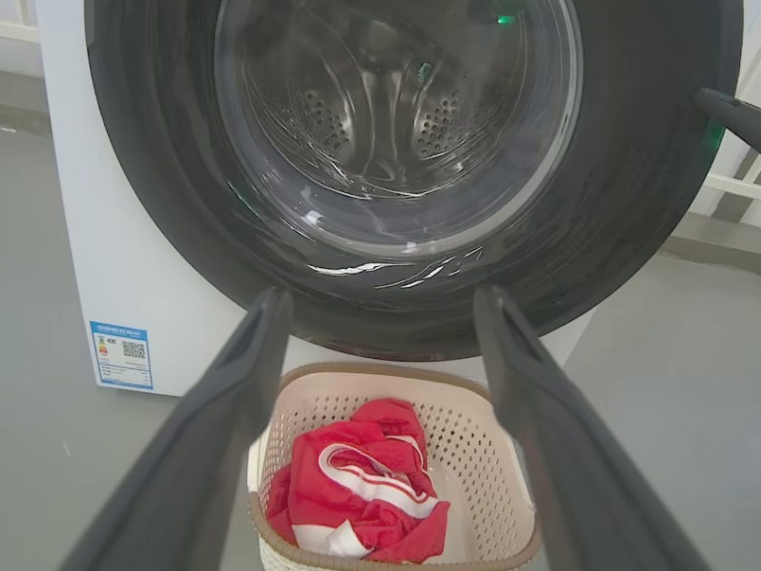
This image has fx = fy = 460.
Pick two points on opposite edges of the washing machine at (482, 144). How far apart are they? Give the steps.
Actual size ~ 57.3 cm
Edges: (55, 144), (716, 144)
Size in the image = 716 - 55 = 661 px
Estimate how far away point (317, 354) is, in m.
0.578
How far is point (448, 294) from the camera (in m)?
0.477
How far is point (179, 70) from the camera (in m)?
0.393
